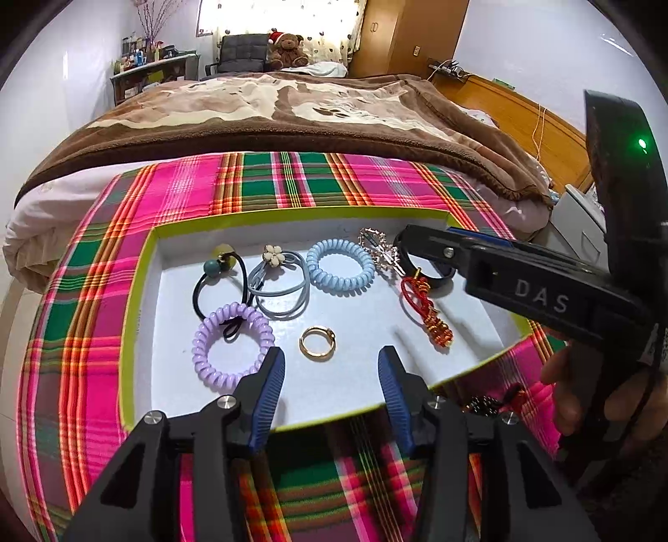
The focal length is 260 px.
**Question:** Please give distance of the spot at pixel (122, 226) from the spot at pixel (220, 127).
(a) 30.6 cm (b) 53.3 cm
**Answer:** a

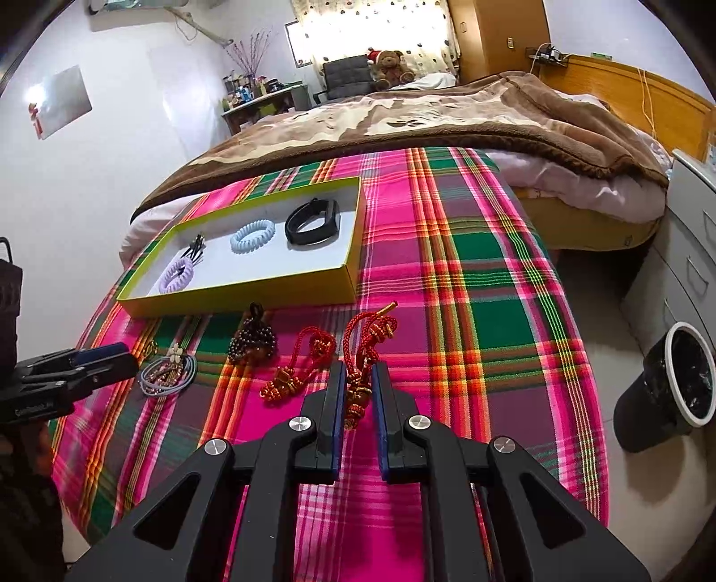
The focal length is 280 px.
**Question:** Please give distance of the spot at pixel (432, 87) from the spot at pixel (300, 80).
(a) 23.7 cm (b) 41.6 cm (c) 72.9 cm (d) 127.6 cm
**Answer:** d

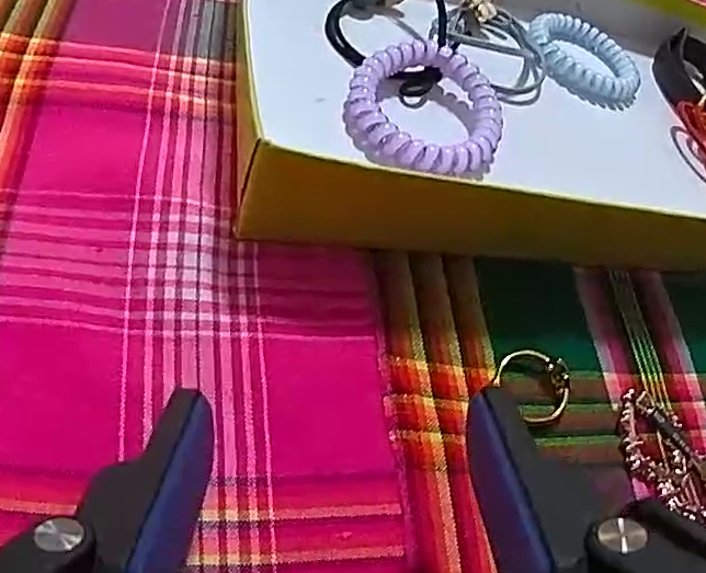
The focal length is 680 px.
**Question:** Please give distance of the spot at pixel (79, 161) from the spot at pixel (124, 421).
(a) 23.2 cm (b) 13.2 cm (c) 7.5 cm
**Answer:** c

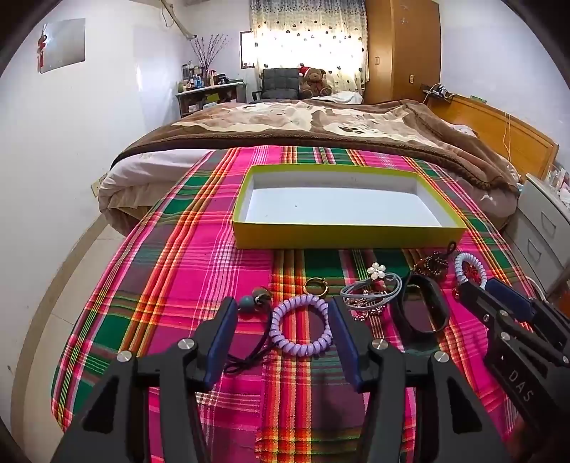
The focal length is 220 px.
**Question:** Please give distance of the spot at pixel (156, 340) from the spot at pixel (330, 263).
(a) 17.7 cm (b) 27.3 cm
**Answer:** a

